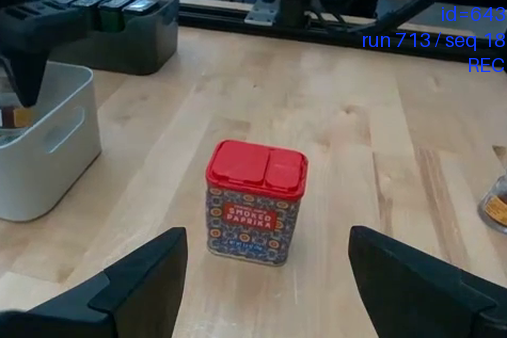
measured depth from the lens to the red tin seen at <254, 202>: 22.8 cm
